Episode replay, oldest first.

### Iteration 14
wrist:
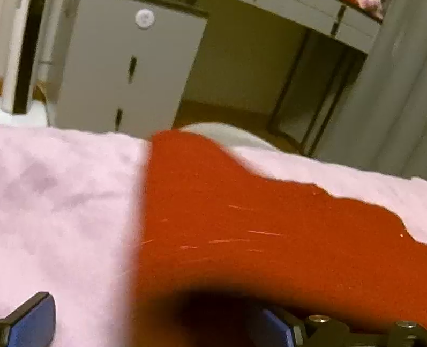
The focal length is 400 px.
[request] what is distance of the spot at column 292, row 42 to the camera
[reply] Roughly 6.1ft
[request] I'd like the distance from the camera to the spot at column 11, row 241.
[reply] Roughly 0.6ft
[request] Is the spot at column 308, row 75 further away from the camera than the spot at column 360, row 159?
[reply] Yes
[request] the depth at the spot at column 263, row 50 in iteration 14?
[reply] Roughly 6.0ft
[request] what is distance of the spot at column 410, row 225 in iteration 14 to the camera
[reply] Roughly 1.3ft

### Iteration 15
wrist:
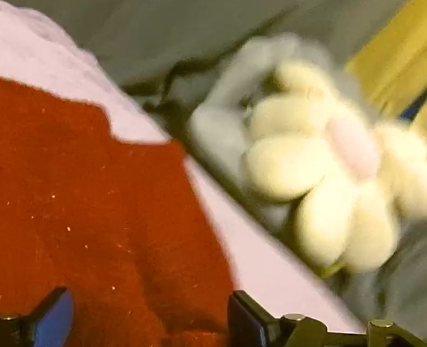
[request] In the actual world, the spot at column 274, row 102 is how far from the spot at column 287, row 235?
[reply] Roughly 1.0ft
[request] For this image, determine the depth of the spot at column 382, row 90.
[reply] Roughly 3.7ft
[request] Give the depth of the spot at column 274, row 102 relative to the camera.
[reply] Roughly 3.1ft

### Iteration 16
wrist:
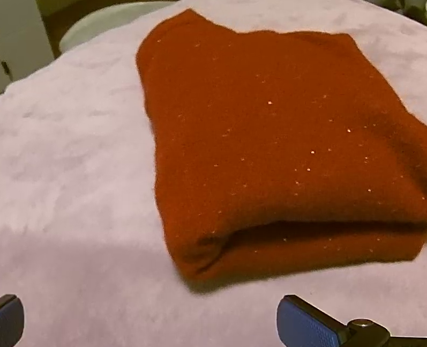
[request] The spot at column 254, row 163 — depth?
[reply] Roughly 0.7ft
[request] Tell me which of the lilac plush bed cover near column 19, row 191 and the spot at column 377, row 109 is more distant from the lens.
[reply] The lilac plush bed cover near column 19, row 191
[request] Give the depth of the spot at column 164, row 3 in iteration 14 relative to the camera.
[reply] Roughly 3.7ft
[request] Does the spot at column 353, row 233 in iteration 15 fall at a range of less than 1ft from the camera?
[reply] No
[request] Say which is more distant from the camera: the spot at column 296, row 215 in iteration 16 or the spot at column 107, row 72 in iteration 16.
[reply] The spot at column 107, row 72 in iteration 16
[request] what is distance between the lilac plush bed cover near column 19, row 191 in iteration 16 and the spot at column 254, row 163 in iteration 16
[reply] Roughly 0.7ft
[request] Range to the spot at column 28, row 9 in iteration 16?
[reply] Roughly 4.0ft
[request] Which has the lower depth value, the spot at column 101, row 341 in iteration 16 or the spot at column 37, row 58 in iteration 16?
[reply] The spot at column 101, row 341 in iteration 16
